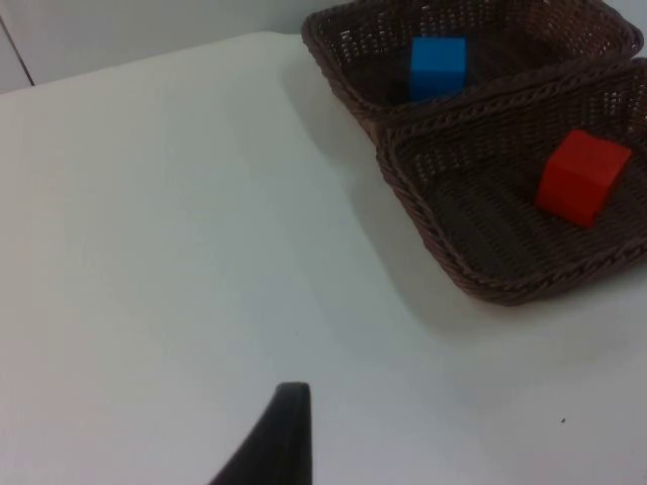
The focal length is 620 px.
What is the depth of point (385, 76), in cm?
65.5
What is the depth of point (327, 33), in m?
0.64
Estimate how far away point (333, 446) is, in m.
0.41
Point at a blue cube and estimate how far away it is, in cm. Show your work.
Pixel: (437, 68)
Edges: (409, 69), (466, 69)
Size in pixels = 466 − 409 = 57 px
True size ≈ 5.1 cm
Distance = focal length × true size / size in pixels = 620 × 5.1 / 57 = 55.5 cm
